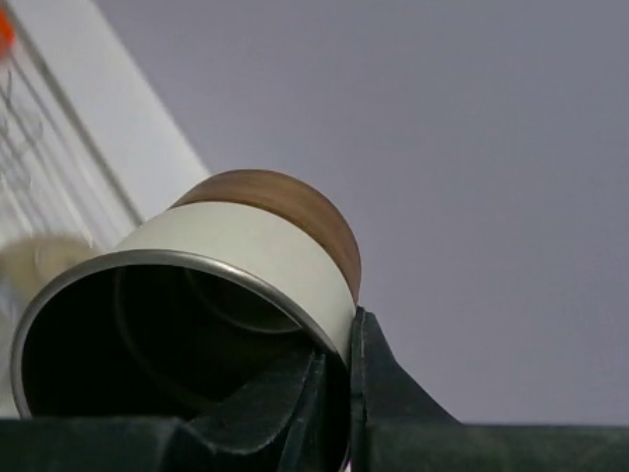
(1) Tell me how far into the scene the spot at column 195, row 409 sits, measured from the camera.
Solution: It's 16.7 centimetres away.
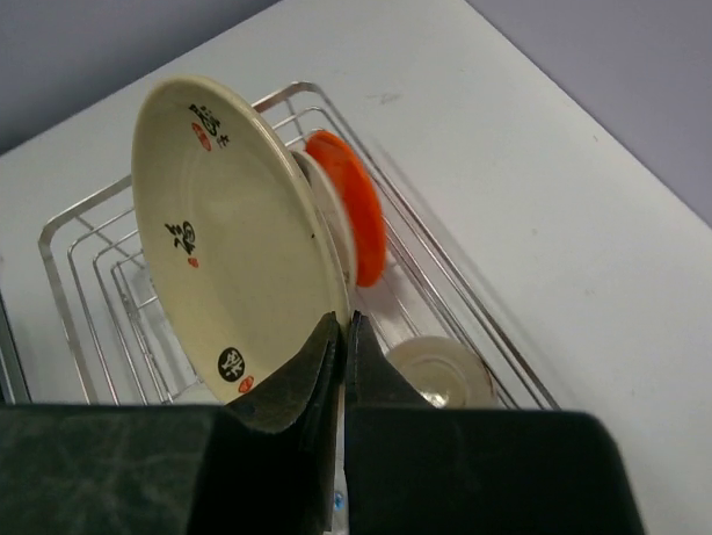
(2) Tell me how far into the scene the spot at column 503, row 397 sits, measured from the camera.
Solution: It's 42.8 centimetres away.
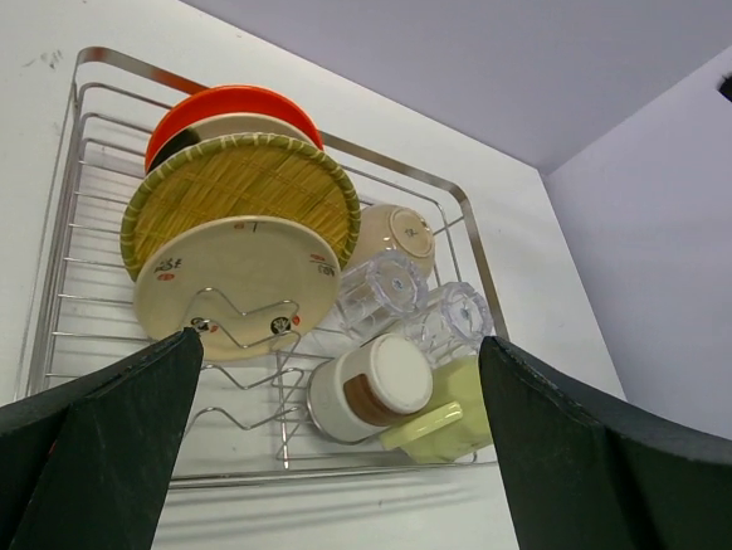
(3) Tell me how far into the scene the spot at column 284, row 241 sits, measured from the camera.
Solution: It's 34.8 centimetres away.
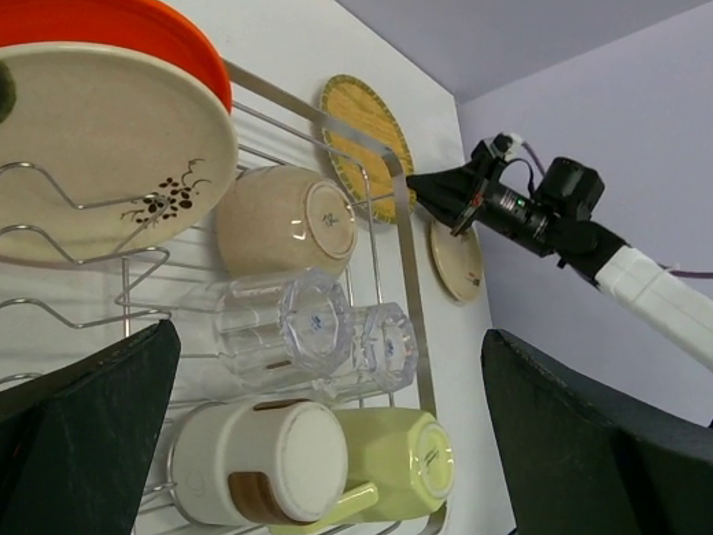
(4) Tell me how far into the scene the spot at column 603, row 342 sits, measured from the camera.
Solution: It's 80.4 centimetres away.
